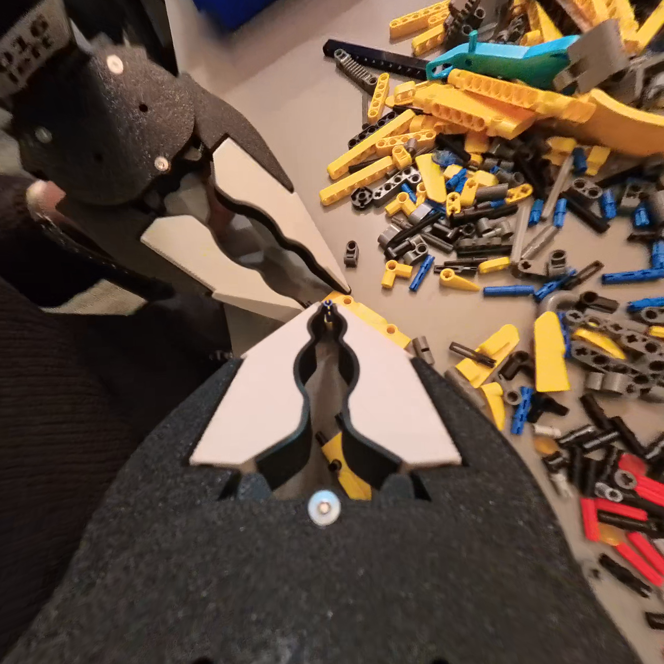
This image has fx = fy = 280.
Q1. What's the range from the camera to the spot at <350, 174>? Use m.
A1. 0.206 m

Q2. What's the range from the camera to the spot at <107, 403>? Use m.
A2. 0.192 m

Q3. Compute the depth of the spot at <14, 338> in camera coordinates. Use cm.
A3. 17.3 cm

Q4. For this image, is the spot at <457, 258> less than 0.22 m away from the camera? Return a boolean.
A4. true

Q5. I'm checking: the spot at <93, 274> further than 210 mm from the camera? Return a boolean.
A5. true

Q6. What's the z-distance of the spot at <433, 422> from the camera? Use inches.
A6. 2.9 in

